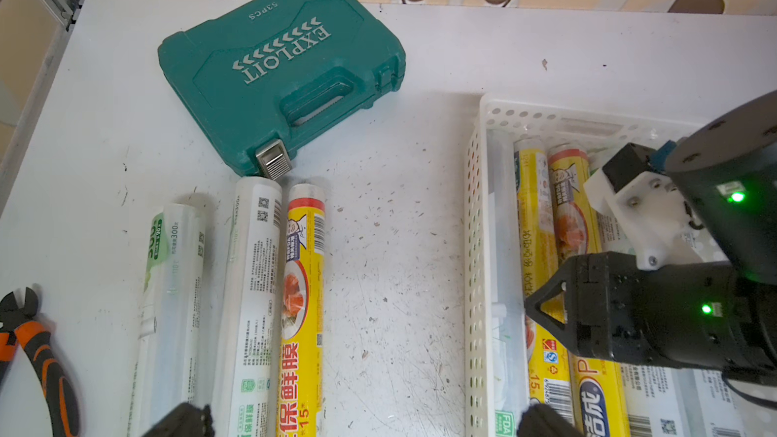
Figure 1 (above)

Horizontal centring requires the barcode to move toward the left.
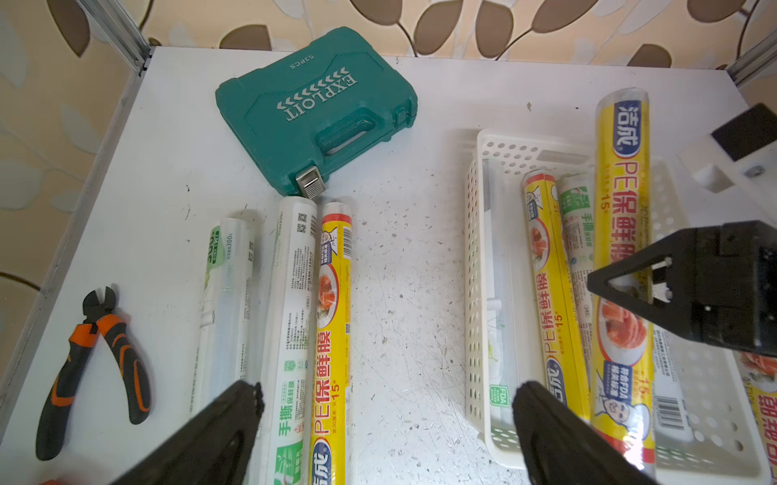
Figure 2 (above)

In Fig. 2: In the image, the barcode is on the right.
